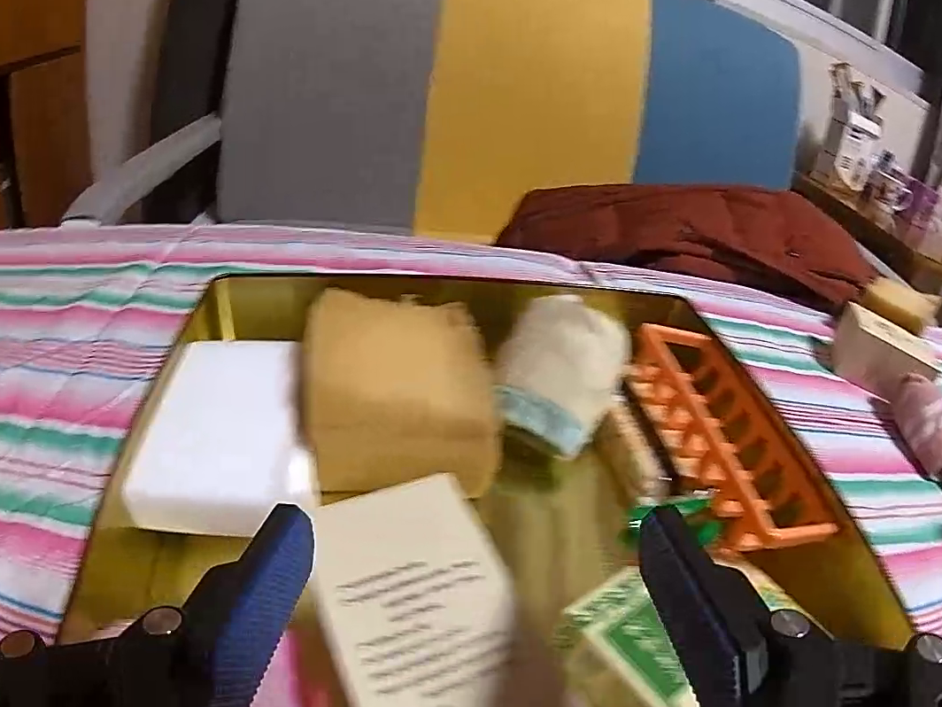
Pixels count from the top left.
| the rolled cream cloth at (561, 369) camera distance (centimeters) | 23.4 |
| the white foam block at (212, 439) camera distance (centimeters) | 17.9 |
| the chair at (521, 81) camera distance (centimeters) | 82.9 |
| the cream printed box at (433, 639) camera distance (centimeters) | 11.7 |
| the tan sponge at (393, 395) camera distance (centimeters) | 19.5 |
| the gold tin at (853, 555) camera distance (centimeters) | 16.2 |
